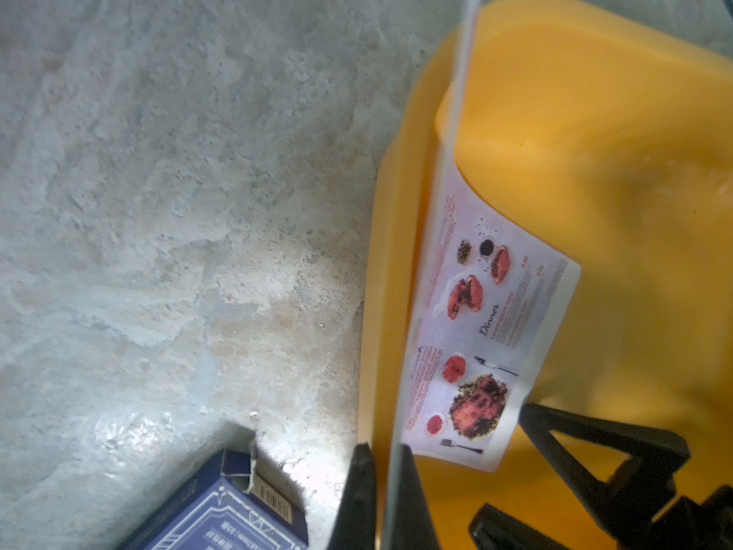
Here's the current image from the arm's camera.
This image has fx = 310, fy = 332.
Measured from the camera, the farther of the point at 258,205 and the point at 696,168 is the point at 696,168.
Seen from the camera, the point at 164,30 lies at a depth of 12.6 centimeters.
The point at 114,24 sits 12.2 centimeters from the camera.
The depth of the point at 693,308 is 22.8 centimeters.
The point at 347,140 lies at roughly 15.0 centimeters from the camera.
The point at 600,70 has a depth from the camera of 11.2 centimeters.
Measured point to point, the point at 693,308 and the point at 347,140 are 28.7 centimeters apart.
